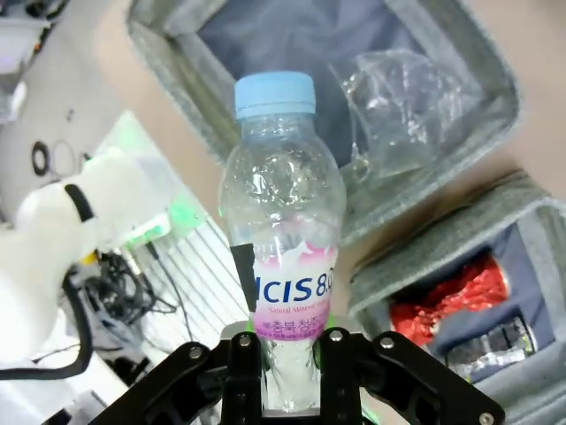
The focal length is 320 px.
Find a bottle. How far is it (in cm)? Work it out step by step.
Location: (281, 190)
Endpoints: (227, 232), (337, 248)
Size in pixels = sqrt((337 - 227)^2 + (248 - 232)^2) = 111 px
Real size: about 3.6 cm
Depth = focal length * real size / size in pixels = 320 * 3.6 / 111 = 10.4 cm
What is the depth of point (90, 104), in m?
1.41
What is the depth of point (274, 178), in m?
0.10
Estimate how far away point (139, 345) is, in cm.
70.9
